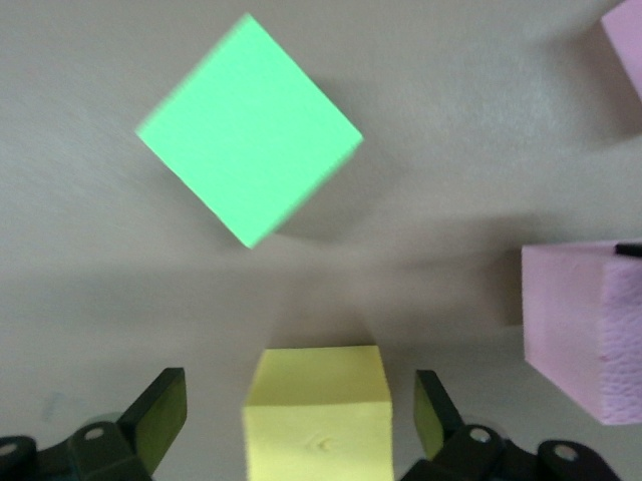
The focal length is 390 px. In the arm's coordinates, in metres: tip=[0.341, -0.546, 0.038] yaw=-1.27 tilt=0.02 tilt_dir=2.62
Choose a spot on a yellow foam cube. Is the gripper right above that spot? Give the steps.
Yellow foam cube: at (317, 411)
Spot straight below the gripper: (299, 391)
Offset right in the picture ≈ 0.008 m
Offset up in the picture ≈ -0.004 m
Picture right, in the arm's axes = (cos(yaw), sin(yaw)) = (cos(-1.27), sin(-1.27)) = (0.296, -0.955)
Picture up, in the arm's axes = (-sin(yaw), cos(yaw)) = (0.955, 0.296)
Move = offset right × picture right + offset up × picture up = 0.008 × (0.296, -0.955) + (-0.004) × (0.955, 0.296) = (-0.001, -0.009) m
Goal = tip + move = (0.341, -0.546) + (-0.001, -0.009) = (0.340, -0.555) m
Distance to move = √((-0.001)² + (-0.009)²) = 0.009 m
Lined up (within 0.02 m)? 0.009 < 0.02, so yes
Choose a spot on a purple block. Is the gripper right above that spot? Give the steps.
Purple block: at (580, 290)
Spot straight below the gripper: (299, 391)
Offset right in the picture ≈ 0.108 m
Offset up in the picture ≈ 0.045 m
Picture right, in the arm's axes = (cos(yaw), sin(yaw)) = (cos(-1.27), sin(-1.27)) = (0.296, -0.955)
Picture up, in the arm's axes = (-sin(yaw), cos(yaw)) = (0.955, 0.296)
Move = offset right × picture right + offset up × picture up = 0.108 × (0.296, -0.955) + 0.045 × (0.955, 0.296) = (0.075, -0.090) m
Goal = tip + move = (0.341, -0.546) + (0.075, -0.090) = (0.416, -0.636) m
Distance to move = √(0.075² + (-0.090)²) = 0.117 m
Lined up (within 0.02 m)? 0.117 ≥ 0.02, so no
